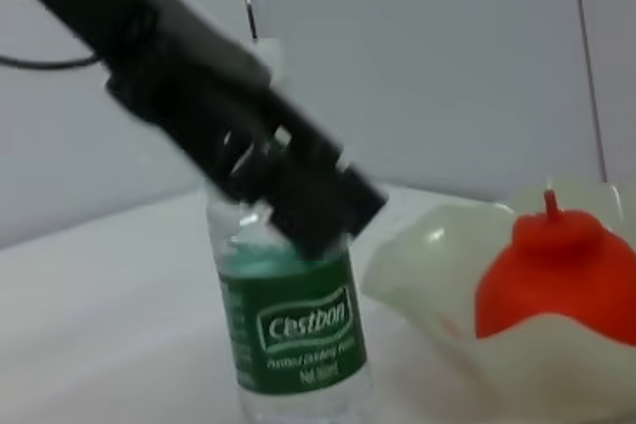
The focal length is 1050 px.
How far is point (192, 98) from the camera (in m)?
0.368
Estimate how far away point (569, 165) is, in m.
0.719
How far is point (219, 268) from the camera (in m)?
0.458
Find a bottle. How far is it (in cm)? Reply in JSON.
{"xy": [301, 362], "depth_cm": 44.2}
